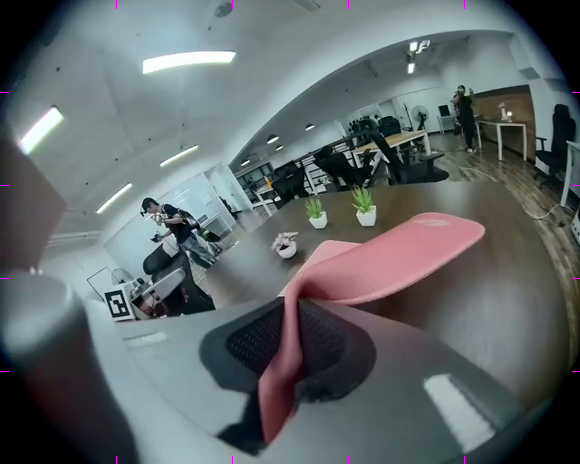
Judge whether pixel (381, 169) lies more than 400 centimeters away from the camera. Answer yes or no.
no

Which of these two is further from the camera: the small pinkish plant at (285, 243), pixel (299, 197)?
pixel (299, 197)

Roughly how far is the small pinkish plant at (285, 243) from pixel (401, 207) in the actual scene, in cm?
around 41 centimeters

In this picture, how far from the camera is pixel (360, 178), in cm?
around 165 centimeters

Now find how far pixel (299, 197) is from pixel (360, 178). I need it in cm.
around 92 centimeters

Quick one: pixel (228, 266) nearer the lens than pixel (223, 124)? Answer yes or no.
yes

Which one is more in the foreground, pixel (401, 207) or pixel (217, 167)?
pixel (401, 207)

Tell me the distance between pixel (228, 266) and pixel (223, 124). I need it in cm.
around 484 centimeters

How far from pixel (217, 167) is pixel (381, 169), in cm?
around 557 centimeters

